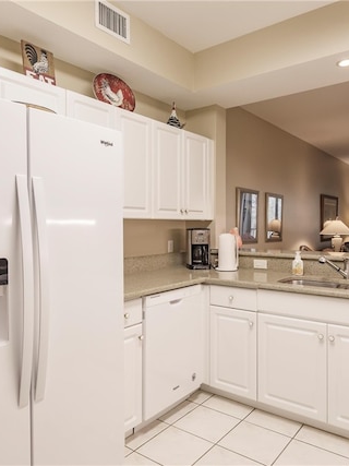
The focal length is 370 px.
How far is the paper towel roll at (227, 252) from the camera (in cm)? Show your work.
Endpoints: (227, 232), (227, 271)
Physical size ≈ 31.6 cm
Size in the image = 271 − 232 = 39 px
Depth = focal length × physical size ÷ size in the image = 370 × 31.6 ÷ 39 = 299.8 cm
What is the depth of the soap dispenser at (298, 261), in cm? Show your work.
Endpoints: (298, 250), (297, 275)
Physical size ≈ 19.1 cm
Size in the image = √((298 − 297)² + (275 − 250)²) = 25 px
Depth = focal length × physical size ÷ size in the image = 370 × 19.1 ÷ 25 = 282.7 cm
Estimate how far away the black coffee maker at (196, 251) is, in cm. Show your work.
Endpoints: (198, 228), (198, 269)
Physical size ≈ 35.1 cm
Size in the image = 269 − 228 = 41 px
Depth = focal length × physical size ÷ size in the image = 370 × 35.1 ÷ 41 = 316.8 cm
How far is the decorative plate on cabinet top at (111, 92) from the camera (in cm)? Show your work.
Endpoints: (92, 82), (135, 98)
Physical size ≈ 32.5 cm
Size in the image = √((135 − 92)² + (98 − 82)²) = 46 px
Depth = focal length × physical size ÷ size in the image = 370 × 32.5 ÷ 46 = 261.4 cm
